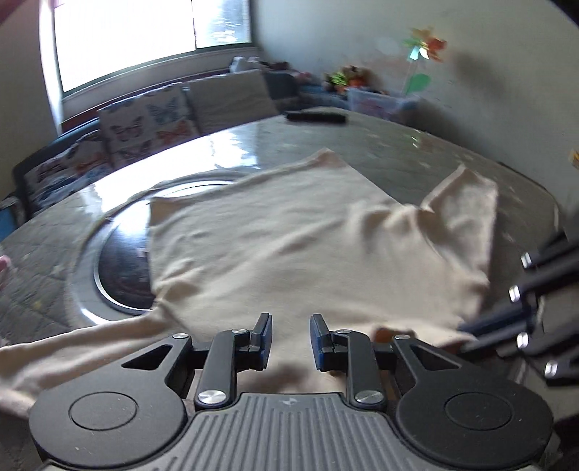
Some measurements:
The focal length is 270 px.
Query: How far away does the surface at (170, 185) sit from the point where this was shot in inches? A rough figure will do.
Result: Approx. 15 inches
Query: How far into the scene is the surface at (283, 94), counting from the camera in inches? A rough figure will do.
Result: Approx. 76 inches
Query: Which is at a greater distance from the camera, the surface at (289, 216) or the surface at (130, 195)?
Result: The surface at (130, 195)
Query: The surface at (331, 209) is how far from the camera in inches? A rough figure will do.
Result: Approx. 12 inches
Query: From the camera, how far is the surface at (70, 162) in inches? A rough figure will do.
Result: Approx. 45 inches
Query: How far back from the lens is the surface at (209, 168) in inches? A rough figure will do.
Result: Approx. 17 inches
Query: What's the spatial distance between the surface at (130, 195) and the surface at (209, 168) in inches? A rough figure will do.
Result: Approx. 6 inches
